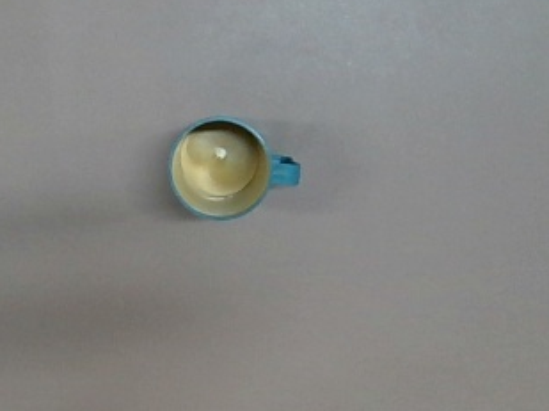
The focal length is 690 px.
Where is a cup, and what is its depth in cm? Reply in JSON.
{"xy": [222, 166], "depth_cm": 62.7}
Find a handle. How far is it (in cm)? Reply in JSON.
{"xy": [286, 169], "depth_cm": 60.1}
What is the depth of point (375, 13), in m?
0.608
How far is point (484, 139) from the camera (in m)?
0.626
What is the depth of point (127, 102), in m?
0.627
